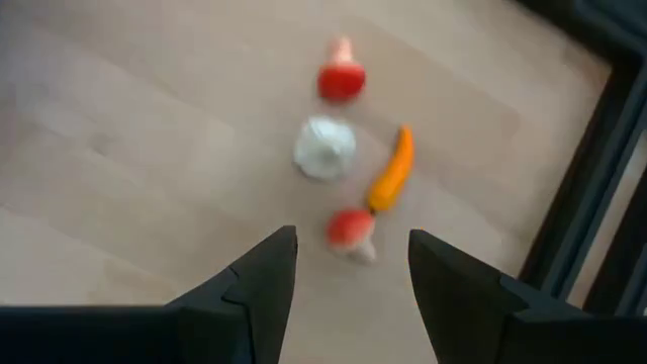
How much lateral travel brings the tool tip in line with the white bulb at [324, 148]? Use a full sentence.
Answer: The horizontal offset in the image from the tool tip to the white bulb at [324, 148] is 1.2 centimeters to the left.
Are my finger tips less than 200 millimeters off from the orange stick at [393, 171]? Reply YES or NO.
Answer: YES
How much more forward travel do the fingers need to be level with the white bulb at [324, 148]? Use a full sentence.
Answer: Only counting the approach direction, the white bulb at [324, 148] is forward of the fingertip plane by 7.9 centimeters.
